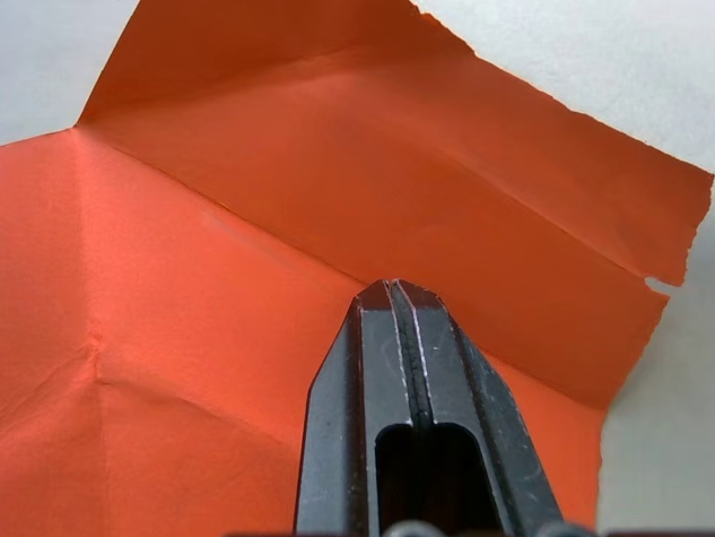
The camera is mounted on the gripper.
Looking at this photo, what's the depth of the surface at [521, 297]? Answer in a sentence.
The depth is 10.1 cm.

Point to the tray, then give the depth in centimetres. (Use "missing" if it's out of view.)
missing

